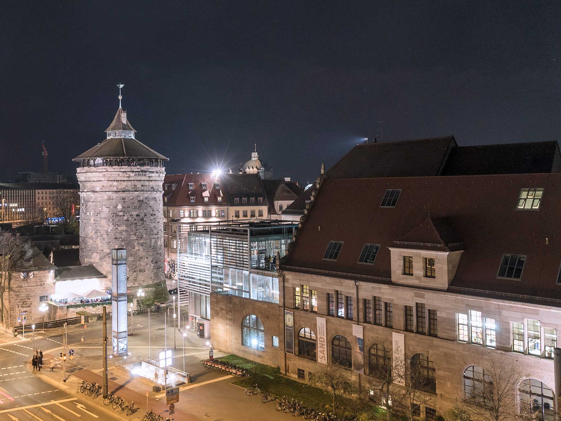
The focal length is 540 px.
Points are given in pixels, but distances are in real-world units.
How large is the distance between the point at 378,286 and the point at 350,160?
25.0 m

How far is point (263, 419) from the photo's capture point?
1460 inches

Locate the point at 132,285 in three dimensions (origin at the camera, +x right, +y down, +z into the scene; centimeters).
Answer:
(-2040, 1034, 7412)

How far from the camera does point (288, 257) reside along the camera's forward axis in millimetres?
46125

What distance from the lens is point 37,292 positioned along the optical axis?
6775cm

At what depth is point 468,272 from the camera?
114 ft

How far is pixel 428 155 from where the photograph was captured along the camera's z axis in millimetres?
53156

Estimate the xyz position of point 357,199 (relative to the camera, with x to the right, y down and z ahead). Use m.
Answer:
(6.57, -0.93, 45.88)

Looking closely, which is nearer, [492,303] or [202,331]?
[492,303]

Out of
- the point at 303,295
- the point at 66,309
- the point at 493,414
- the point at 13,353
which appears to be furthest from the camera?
the point at 66,309

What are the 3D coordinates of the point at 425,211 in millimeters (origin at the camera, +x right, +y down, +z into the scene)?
(10789, 101, 39938)

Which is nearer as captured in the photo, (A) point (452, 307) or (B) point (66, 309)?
(A) point (452, 307)

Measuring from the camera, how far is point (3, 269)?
65.8 meters

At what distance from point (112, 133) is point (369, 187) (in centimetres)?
4665

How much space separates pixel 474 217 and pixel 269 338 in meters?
20.8

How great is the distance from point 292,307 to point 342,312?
527 centimetres

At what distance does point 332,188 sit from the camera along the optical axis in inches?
1916

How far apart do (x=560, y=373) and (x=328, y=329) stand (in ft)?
78.4

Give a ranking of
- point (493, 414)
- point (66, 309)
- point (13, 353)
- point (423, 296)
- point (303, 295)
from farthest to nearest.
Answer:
point (66, 309) → point (13, 353) → point (303, 295) → point (423, 296) → point (493, 414)

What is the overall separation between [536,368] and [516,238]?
8.20m

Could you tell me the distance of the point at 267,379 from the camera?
44594 mm

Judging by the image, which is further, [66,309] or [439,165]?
[66,309]

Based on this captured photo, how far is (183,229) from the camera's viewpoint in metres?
79.2
